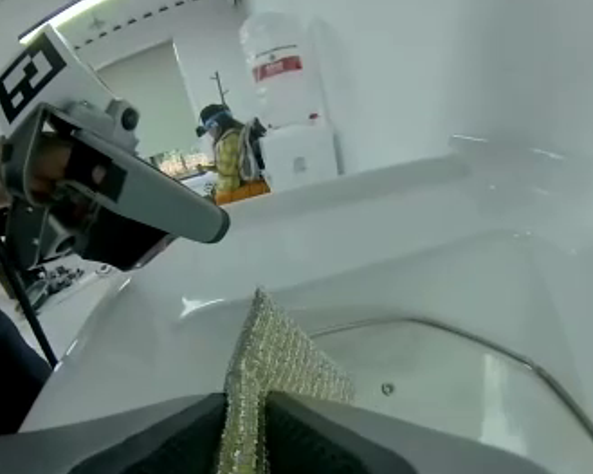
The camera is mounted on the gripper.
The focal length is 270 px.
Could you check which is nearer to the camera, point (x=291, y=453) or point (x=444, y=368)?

Point (x=291, y=453).

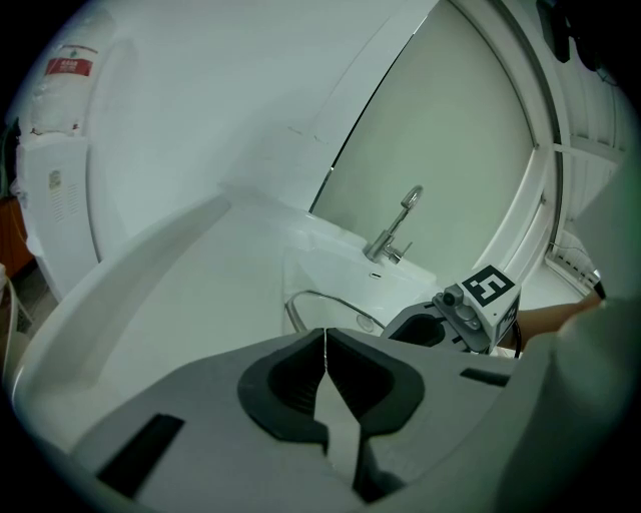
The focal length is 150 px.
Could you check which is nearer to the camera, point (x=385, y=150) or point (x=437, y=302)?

Point (x=437, y=302).

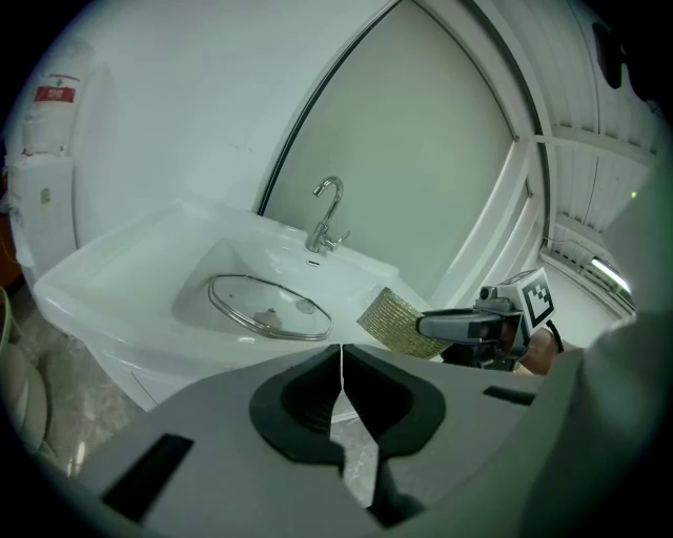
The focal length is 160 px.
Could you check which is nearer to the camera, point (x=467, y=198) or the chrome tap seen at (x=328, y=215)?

The chrome tap seen at (x=328, y=215).

